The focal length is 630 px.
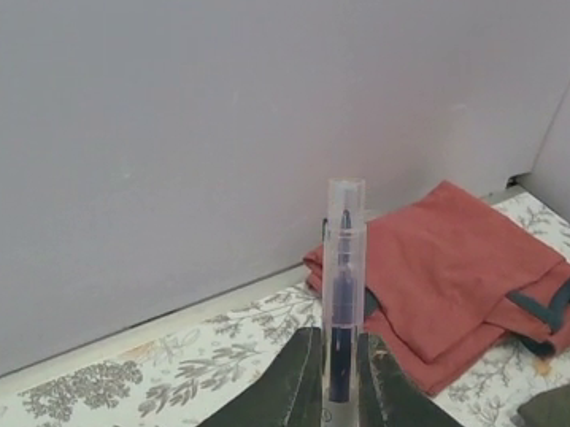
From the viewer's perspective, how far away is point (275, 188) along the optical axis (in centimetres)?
55.5

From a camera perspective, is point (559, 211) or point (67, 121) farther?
point (559, 211)

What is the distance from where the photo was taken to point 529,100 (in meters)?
0.70

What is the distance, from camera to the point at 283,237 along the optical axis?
59.5cm

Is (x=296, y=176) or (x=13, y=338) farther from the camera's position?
(x=296, y=176)

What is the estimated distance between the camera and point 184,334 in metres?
0.51

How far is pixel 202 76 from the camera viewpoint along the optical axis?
0.45 metres

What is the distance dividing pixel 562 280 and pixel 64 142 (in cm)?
46.5

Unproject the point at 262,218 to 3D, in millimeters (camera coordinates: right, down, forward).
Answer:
(-19, 5, 565)

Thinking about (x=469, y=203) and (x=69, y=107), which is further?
(x=469, y=203)

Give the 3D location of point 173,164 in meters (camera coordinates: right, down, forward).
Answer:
(-0.081, -0.036, 0.478)

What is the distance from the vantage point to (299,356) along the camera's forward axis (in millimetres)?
123

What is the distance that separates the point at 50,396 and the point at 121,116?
206mm

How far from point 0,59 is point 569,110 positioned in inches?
24.48

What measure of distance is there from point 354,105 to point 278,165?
0.284 feet

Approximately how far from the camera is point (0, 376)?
0.48 m

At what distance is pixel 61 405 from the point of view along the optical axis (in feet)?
1.47

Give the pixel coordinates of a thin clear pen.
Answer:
(343,267)
